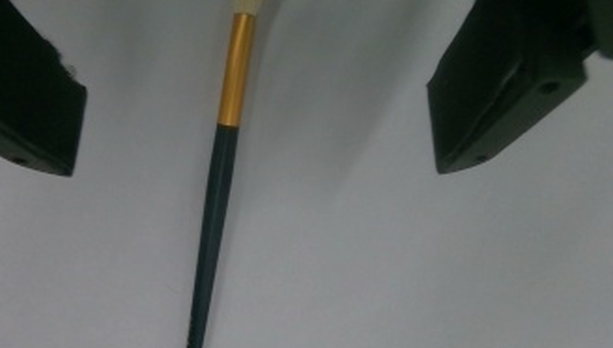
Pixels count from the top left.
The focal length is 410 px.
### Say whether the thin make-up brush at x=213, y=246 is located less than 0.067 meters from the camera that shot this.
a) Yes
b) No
b) No

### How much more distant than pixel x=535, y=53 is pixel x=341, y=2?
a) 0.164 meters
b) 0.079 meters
b) 0.079 meters

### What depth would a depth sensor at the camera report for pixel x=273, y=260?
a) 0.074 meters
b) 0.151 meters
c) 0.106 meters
b) 0.151 meters

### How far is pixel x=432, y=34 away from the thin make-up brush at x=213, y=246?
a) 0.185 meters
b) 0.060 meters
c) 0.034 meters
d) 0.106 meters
d) 0.106 meters

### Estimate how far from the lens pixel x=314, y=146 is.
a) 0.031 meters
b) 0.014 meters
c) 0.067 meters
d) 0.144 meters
d) 0.144 meters

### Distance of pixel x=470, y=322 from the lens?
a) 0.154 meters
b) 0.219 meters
a) 0.154 meters

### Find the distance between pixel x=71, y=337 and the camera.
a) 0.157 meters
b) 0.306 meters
a) 0.157 meters

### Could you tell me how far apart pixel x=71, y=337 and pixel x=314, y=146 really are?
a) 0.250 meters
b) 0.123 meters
b) 0.123 meters

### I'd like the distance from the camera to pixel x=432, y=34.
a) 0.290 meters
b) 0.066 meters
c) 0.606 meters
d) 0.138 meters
d) 0.138 meters

